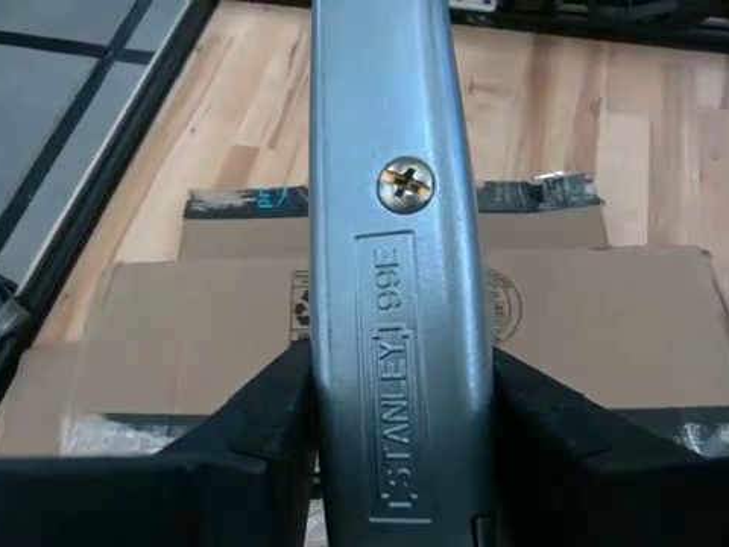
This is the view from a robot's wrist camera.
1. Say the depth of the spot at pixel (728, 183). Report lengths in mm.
Close to 450 mm.
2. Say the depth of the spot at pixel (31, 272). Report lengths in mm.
Close to 421 mm.
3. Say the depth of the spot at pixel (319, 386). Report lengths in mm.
Close to 84 mm.
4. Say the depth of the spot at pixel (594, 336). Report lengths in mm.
Close to 286 mm.
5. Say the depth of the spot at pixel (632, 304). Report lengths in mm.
Close to 294 mm.
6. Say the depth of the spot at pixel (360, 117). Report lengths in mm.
Close to 91 mm.
